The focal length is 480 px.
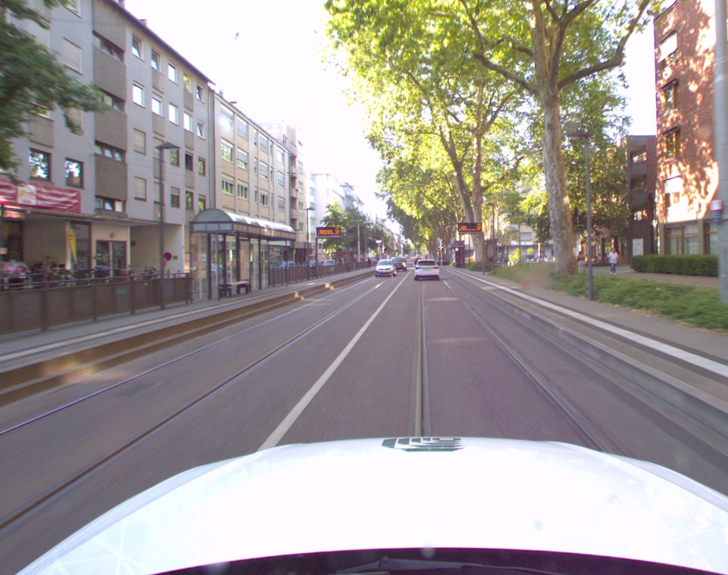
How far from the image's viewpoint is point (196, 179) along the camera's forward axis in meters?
36.4

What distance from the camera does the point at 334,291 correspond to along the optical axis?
23838mm

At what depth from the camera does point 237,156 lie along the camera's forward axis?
43.9 metres

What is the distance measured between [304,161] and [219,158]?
28814mm

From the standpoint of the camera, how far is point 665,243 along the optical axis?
30.2 meters

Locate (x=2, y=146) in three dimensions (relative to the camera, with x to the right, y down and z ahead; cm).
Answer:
(-991, -392, 1437)

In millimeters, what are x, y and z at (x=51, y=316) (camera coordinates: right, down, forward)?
(-6042, 512, 10284)

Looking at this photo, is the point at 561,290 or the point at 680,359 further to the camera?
the point at 561,290

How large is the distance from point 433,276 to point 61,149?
20971 mm

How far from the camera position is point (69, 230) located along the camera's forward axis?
2340 cm

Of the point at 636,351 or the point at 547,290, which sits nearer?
the point at 636,351

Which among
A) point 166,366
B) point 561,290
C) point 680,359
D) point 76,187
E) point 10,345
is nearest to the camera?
point 680,359

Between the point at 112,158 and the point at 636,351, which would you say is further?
the point at 112,158

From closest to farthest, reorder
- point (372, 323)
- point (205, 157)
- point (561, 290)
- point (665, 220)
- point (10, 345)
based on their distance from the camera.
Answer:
point (10, 345) → point (372, 323) → point (561, 290) → point (665, 220) → point (205, 157)

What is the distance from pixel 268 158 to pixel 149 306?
136ft

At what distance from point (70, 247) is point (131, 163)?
7.30 m

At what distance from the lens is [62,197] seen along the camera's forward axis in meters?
21.7

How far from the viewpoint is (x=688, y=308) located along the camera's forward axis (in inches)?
318

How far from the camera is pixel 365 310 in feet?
47.5

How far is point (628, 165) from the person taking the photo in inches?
1863

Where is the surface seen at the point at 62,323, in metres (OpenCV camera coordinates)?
(-5.98, 0.68, 10.53)

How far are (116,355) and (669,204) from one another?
32.9m

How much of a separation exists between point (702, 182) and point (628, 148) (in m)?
24.5
